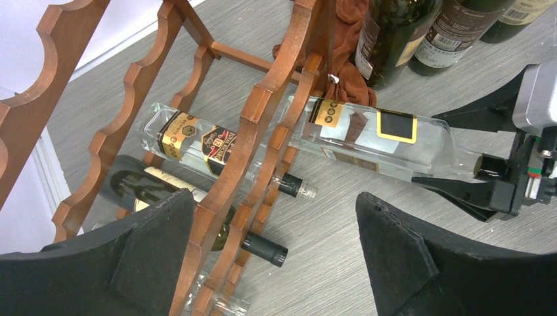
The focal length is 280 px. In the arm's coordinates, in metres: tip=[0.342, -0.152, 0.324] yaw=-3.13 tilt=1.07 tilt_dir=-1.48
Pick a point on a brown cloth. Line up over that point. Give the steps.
Brown cloth: at (351, 91)
Going straight down, the gripper lands at: (305, 207)
Gap right in the image ≈ 0.075 m
Gap up in the image ≈ 0.168 m
Image right, in the arm's axes = (cos(yaw), sin(yaw)) = (cos(-3.13), sin(-3.13)) = (-1.000, -0.012)
Image up, in the arm's axes = (-sin(yaw), cos(yaw)) = (0.012, -1.000)
Move = gap right × image right + gap up × image up = 0.075 × (-1.000, -0.012) + 0.168 × (0.012, -1.000) = (-0.073, -0.169) m
Goal = tip + move = (0.342, -0.152) + (-0.073, -0.169) = (0.269, -0.321) m
Distance to move = √((-0.073)² + (-0.169)²) = 0.184 m
Lined up already (within 0.02 m)? 0.184 ≥ 0.02, so no
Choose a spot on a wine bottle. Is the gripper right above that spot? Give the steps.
Wine bottle: at (399, 20)
Going straight down, the gripper lands at: (305, 207)
Gap right in the image ≈ 0.111 m
Gap up in the image ≈ 0.183 m
Image right, in the arm's axes = (cos(yaw), sin(yaw)) = (cos(-3.13), sin(-3.13)) = (-1.000, -0.012)
Image up, in the arm's axes = (-sin(yaw), cos(yaw)) = (0.012, -1.000)
Move = gap right × image right + gap up × image up = 0.111 × (-1.000, -0.012) + 0.183 × (0.012, -1.000) = (-0.109, -0.184) m
Goal = tip + move = (0.342, -0.152) + (-0.109, -0.184) = (0.233, -0.336) m
Distance to move = √((-0.109)² + (-0.184)²) = 0.214 m
Lined up (within 0.02 m)? 0.214 ≥ 0.02, so no
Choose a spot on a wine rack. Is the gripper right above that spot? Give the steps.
Wine rack: at (70, 20)
Going straight down, the gripper lands at: (305, 207)
Gap right in the image ≈ -0.189 m
Gap up in the image ≈ 0.158 m
Image right, in the arm's axes = (cos(yaw), sin(yaw)) = (cos(-3.13), sin(-3.13)) = (-1.000, -0.012)
Image up, in the arm's axes = (-sin(yaw), cos(yaw)) = (0.012, -1.000)
Move = gap right × image right + gap up × image up = -0.189 × (-1.000, -0.012) + 0.158 × (0.012, -1.000) = (0.191, -0.156) m
Goal = tip + move = (0.342, -0.152) + (0.191, -0.156) = (0.533, -0.308) m
Distance to move = √(0.191² + (-0.156)²) = 0.247 m
Lined up (within 0.02 m)? 0.247 ≥ 0.02, so no
